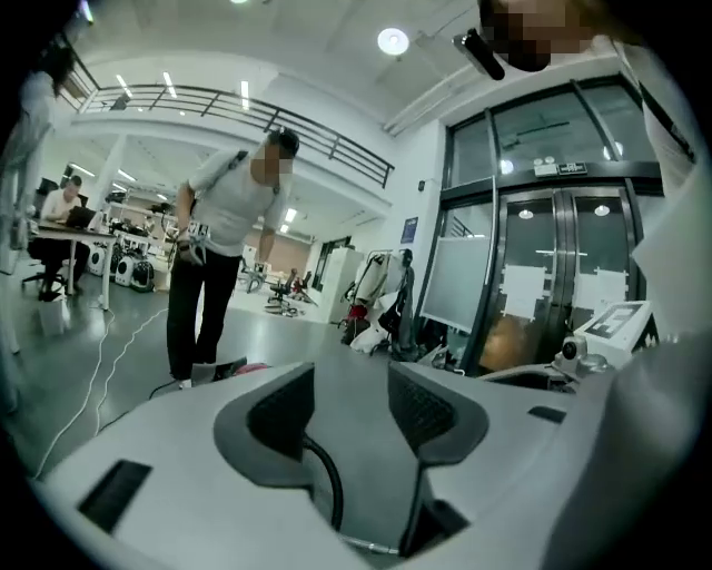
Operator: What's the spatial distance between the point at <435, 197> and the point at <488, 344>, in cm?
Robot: It's about 235.6cm.
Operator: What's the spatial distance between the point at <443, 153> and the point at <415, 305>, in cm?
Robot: It's about 292.3cm.
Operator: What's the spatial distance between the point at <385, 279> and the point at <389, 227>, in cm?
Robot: It's about 136.9cm.
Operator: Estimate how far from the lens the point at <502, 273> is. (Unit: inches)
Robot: Maybe 63.8in.
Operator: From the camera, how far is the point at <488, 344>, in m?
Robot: 1.599m from the camera.
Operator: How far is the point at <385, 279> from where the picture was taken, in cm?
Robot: 234.7cm from the camera.
